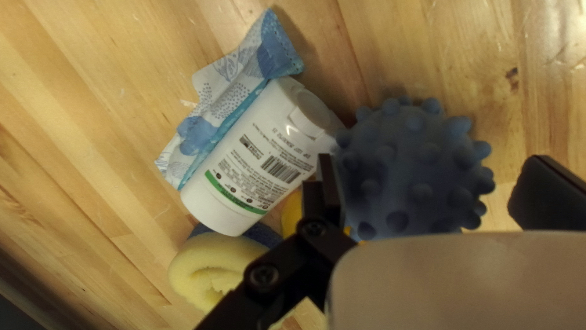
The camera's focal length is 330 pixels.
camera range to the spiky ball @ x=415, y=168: 12.9 centimeters.
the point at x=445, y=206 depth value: 13.1 centimeters.
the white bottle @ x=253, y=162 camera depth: 18.8 centimeters.
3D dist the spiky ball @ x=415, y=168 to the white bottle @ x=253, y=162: 9.2 centimeters.
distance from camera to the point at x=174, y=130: 22.7 centimeters.
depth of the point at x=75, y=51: 20.9 centimeters.
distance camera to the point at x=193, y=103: 21.1 centimeters.
